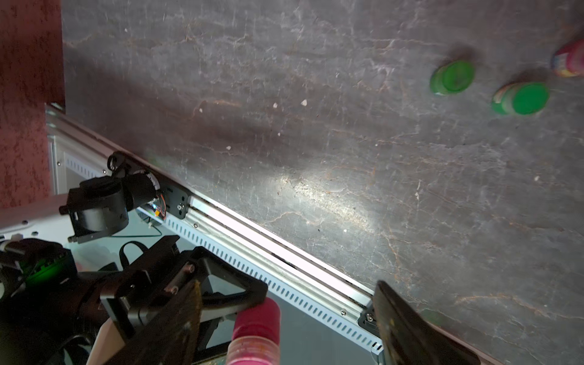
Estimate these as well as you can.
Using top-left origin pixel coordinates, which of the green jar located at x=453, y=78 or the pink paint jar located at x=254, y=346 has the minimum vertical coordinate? The green jar
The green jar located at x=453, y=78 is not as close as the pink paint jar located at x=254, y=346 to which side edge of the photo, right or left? Left
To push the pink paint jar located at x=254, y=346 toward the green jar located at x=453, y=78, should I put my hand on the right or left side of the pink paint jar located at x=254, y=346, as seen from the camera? Left
